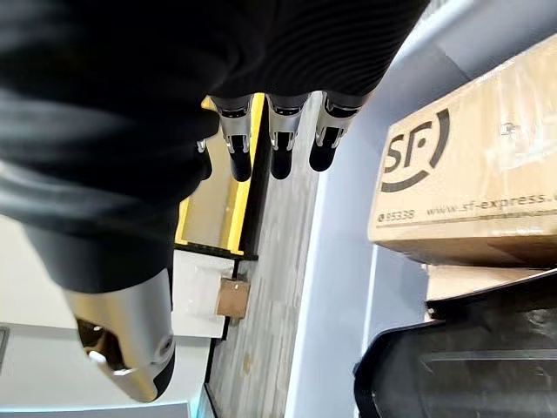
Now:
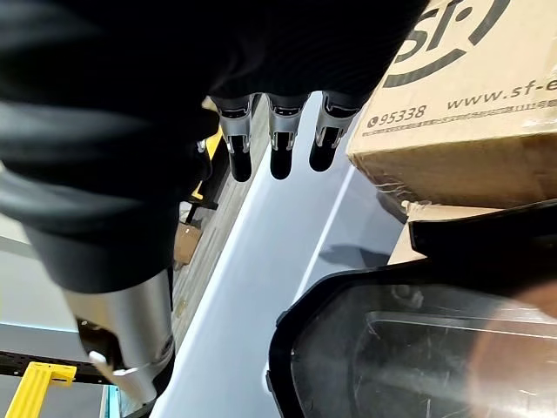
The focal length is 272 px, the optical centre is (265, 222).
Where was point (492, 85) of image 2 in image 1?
[450, 201]
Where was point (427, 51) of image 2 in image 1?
[404, 168]
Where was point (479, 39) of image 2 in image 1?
[435, 165]
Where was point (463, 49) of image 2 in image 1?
[427, 170]
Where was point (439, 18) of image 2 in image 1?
[407, 143]
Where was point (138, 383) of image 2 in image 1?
on the gripper
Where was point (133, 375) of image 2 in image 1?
on the gripper
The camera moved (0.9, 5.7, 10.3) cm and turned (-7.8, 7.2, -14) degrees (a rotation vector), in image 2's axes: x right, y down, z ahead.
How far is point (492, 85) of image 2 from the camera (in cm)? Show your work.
Match in image 1: (450, 201)
Lens distortion: small
Without the rotation = (450, 201) rotated by (7.8, -7.2, 14) degrees = (409, 205)
Disparity in y = 205 - 85 = 120 px
Pixels from centre = 205 - 222 = -17 px
Depth = (focal length · move down - pixels from centre · move ahead) / disparity = (272 · 5.7 - (-17) · 10.3) / 120 = (1550.4 - (-175.1)) / 120 = 1725.5 / 120 = 14.4 cm
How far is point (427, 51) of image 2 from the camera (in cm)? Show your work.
Match in image 1: (404, 168)
Lens distortion: small
Without the rotation = (404, 168) rotated by (7.8, -7.2, 14) degrees = (380, 164)
Disparity in y = 164 - 51 = 113 px
Pixels from centre = 164 - 222 = -58 px
Depth = (focal length · move down - pixels from centre · move ahead) / disparity = (272 · 5.7 - (-58) · 10.3) / 113 = (1550.4 - (-597.4)) / 113 = 2147.8 / 113 = 19.0 cm
